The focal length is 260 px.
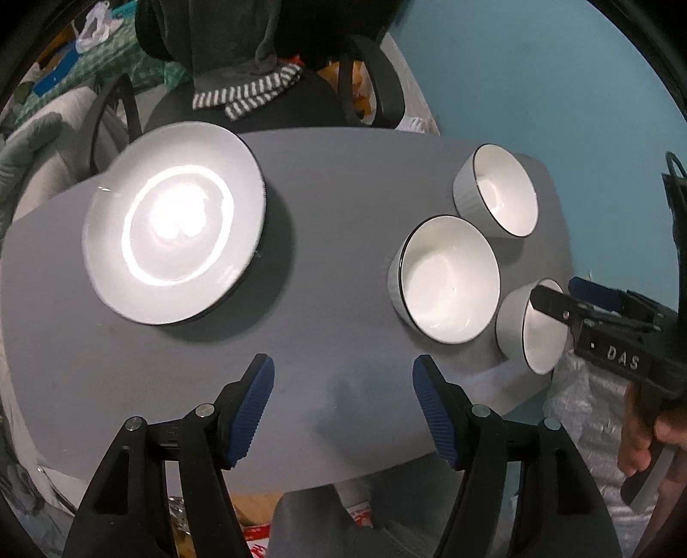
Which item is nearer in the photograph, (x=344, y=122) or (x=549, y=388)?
(x=549, y=388)

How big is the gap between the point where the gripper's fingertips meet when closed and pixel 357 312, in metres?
0.115

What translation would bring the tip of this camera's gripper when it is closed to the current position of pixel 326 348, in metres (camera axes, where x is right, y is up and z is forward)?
(-0.014, -0.019, 0.105)

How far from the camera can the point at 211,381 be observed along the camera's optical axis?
209mm

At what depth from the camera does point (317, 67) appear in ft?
2.473

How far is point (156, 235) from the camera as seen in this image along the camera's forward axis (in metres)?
0.190

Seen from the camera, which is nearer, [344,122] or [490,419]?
[490,419]

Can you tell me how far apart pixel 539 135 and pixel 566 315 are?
17.12 inches

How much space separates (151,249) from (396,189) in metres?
0.249

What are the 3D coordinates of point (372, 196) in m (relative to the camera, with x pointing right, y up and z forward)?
(0.031, 0.093, 0.254)

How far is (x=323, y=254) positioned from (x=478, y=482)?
0.707 feet

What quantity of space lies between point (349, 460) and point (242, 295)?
0.645 feet

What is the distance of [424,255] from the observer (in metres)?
0.254

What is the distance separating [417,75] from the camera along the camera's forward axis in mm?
593

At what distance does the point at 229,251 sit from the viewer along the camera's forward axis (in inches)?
7.89

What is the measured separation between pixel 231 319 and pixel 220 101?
0.500 meters

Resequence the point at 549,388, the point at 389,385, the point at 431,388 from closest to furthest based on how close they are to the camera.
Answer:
the point at 431,388 → the point at 389,385 → the point at 549,388

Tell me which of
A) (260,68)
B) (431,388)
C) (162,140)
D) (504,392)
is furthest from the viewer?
(260,68)

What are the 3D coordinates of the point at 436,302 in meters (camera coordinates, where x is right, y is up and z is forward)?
(0.097, -0.014, 0.258)

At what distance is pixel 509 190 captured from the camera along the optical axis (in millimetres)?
270

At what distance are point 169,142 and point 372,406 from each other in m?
0.316

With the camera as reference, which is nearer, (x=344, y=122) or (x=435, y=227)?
(x=435, y=227)

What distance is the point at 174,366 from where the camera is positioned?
0.661 ft

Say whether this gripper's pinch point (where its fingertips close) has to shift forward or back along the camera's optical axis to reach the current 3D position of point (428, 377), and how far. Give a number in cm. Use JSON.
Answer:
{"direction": "back", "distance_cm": 3.5}

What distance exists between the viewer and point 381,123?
14.15 inches

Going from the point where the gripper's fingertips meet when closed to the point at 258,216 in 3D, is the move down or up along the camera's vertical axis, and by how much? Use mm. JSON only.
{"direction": "up", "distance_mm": 88}

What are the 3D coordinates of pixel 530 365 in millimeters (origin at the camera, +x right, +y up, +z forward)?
(207, -84, 227)
